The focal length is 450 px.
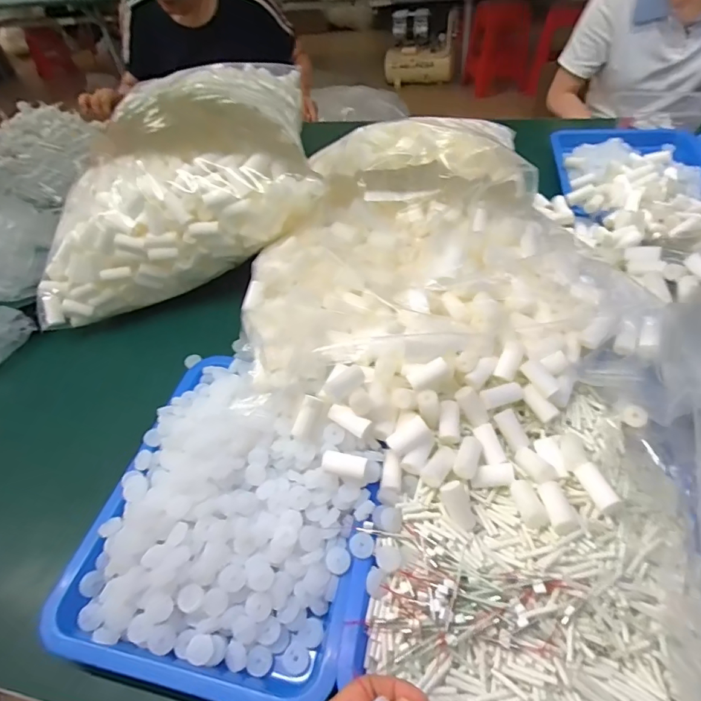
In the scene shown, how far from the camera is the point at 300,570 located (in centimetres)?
38.9

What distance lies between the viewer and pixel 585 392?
1.565 feet

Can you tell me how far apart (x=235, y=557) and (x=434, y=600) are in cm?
17.2

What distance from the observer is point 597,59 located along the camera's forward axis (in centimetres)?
107.6

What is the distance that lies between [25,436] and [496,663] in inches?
35.19

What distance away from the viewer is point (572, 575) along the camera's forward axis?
34.8 centimetres

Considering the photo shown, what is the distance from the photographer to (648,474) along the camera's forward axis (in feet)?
1.34

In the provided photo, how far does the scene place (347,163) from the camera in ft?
2.24

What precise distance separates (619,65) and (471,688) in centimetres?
127.2

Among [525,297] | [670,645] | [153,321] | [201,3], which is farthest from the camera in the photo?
[201,3]

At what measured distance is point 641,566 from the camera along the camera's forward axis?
0.35m

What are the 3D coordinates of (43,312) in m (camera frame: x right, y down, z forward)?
(-0.458, -0.057, 0.669)

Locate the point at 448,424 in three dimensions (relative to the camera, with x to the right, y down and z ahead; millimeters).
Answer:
(96, 73, 440)

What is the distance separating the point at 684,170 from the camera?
77.8cm

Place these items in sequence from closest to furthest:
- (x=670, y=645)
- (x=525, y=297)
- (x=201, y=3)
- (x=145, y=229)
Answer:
(x=670, y=645), (x=525, y=297), (x=145, y=229), (x=201, y=3)

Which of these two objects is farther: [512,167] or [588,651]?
[512,167]

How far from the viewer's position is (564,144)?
35.98 inches

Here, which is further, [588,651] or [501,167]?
[501,167]

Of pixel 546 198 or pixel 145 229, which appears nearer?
pixel 145 229

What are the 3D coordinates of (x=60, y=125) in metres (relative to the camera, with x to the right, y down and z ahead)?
(-0.739, -0.573, 1.140)

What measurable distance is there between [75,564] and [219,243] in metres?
0.41

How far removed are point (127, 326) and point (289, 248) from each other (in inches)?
13.89

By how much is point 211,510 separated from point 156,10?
4.965 feet
